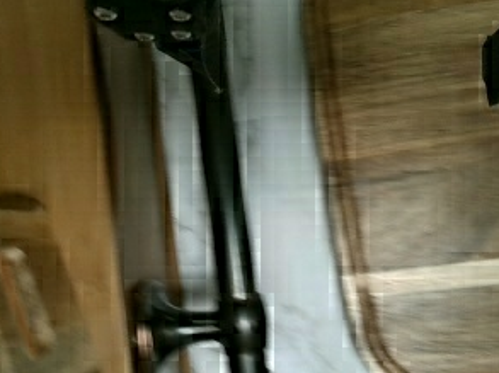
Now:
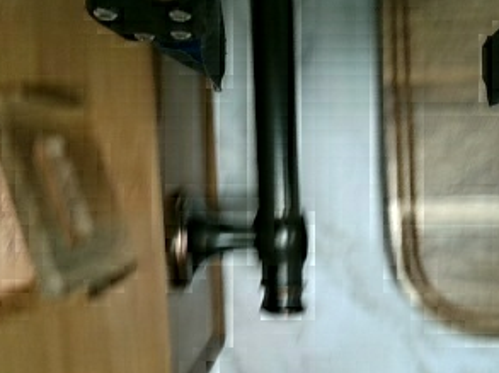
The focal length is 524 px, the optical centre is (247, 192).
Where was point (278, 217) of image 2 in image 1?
[237, 299]
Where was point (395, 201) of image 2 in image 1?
[349, 278]
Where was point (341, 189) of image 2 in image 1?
[296, 267]
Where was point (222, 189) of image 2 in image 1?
[182, 271]
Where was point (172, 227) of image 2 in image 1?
[135, 324]
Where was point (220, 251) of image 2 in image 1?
[180, 339]
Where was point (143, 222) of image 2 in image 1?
[101, 319]
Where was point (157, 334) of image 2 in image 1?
out of view
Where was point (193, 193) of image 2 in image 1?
[151, 284]
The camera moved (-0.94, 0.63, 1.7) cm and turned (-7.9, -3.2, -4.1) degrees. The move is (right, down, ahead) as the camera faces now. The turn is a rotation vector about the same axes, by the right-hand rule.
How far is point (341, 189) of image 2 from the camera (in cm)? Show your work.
In image 1: (296, 267)
Lens distortion: small
With the camera's turn undone = (296, 267) rotated by (7.9, 3.2, 4.1) degrees = (322, 199)
Disparity in x = 322 − 341 = -19 px
Pixels from centre = 322 − 247 = 75 px
Depth = (focal length × move right − pixels from centre × move ahead) / disparity = (524 × (-0.94) − 75 × 1.7) / (-19) = (-492.56 − 127.5) / (-19) = -620.06 / (-19) = 32.6 cm
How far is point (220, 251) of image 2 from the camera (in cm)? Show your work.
In image 1: (180, 339)
Lens distortion: small
With the camera's turn undone = (180, 339) rotated by (7.9, 3.2, 4.1) degrees = (204, 259)
Disparity in x = 204 − 220 = -16 px
Pixels from centre = 204 − 247 = -43 px
Depth = (focal length × move right − pixels from centre × move ahead) / disparity = (524 × (-0.94) − (-43) × 1.7) / (-16) = (-492.56 − (-73.1)) / (-16) = -419.46 / (-16) = 26.2 cm
